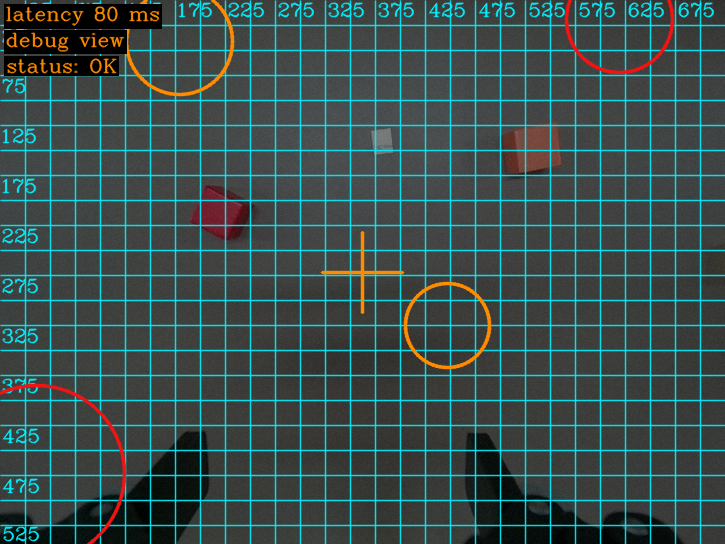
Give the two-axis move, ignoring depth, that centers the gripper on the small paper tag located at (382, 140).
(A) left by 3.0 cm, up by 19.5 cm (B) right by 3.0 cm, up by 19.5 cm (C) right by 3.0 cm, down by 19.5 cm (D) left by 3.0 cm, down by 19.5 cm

B

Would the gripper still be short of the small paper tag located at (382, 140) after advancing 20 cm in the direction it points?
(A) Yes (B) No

A

